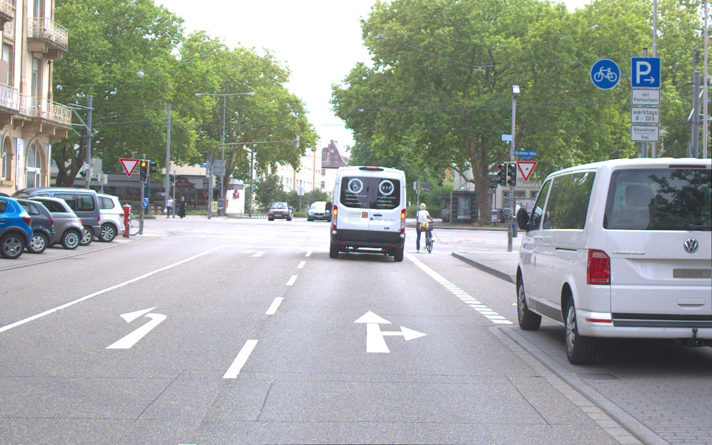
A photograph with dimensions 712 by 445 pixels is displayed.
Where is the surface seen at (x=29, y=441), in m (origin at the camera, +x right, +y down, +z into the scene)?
(-2.07, 1.42, 8.10)

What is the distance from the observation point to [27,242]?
3134cm

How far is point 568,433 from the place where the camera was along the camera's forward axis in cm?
862

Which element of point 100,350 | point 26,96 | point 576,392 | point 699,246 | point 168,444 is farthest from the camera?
point 26,96

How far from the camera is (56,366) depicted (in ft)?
38.3

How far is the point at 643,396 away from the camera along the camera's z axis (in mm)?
10358

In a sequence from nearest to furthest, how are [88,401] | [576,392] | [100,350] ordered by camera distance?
1. [88,401]
2. [576,392]
3. [100,350]

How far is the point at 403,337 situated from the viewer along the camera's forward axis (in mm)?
14569

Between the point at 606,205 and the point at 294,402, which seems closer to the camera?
the point at 294,402

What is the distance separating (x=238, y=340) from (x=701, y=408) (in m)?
5.69

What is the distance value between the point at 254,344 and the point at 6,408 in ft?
14.6

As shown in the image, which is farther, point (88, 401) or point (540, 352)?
point (540, 352)

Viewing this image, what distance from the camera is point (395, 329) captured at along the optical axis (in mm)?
15360

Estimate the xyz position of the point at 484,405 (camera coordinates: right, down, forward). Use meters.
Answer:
(1.01, 1.44, 9.85)

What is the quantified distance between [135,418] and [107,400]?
0.82 meters

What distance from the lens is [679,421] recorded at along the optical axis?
9092mm

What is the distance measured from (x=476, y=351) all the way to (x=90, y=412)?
17.4 feet

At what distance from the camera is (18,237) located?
31.1 metres

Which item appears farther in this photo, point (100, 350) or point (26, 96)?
point (26, 96)

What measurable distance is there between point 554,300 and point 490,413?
15.4ft

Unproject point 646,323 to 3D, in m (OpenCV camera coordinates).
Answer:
(2.59, 0.93, 11.27)

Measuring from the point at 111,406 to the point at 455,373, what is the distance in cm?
341

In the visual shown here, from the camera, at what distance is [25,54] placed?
53793mm
